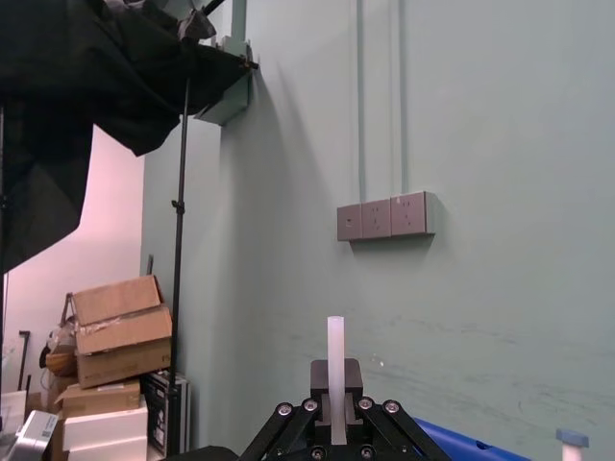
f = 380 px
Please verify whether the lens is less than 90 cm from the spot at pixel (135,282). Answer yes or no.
No
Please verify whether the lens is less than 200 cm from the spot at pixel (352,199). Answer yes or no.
Yes
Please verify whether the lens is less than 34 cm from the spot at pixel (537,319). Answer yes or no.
No
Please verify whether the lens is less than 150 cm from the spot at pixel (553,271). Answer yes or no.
Yes
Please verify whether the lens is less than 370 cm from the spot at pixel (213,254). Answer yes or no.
Yes
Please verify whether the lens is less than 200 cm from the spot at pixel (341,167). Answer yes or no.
Yes
